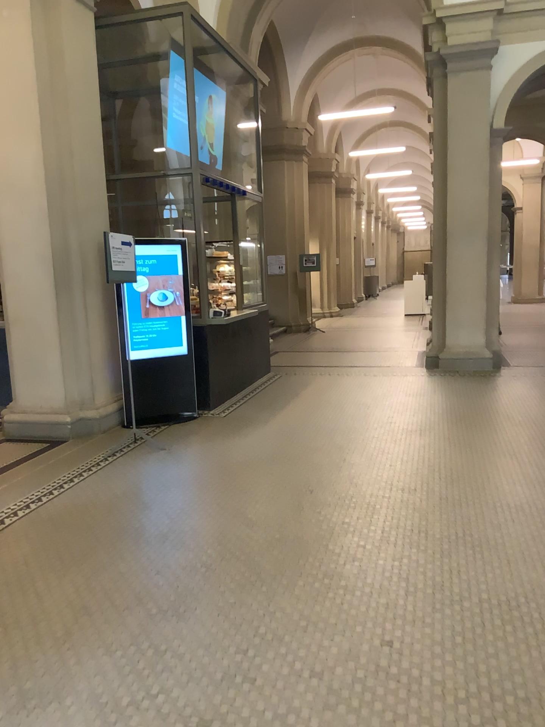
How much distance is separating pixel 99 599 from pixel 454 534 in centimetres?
187

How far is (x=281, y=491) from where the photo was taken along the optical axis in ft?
13.2

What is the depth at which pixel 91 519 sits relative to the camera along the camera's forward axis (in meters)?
3.67

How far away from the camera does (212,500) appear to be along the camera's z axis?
3916 millimetres

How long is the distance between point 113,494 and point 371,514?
1728 millimetres

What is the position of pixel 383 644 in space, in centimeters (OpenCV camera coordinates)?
(43, 111, 237)

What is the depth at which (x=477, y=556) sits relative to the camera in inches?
120

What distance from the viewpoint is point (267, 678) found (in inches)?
86.8

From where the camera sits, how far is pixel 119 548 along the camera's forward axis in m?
3.27

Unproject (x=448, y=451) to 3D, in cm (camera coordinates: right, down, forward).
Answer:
(134, 69, 464)

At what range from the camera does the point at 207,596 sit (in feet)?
9.09

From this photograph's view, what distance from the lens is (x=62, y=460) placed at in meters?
4.86

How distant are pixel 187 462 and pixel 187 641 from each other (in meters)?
2.29

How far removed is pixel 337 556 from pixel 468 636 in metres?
0.84

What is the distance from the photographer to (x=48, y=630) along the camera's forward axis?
2.56 metres

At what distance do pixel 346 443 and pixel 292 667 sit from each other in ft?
9.23

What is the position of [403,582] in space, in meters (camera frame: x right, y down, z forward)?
(0.61, 1.03, 2.83)
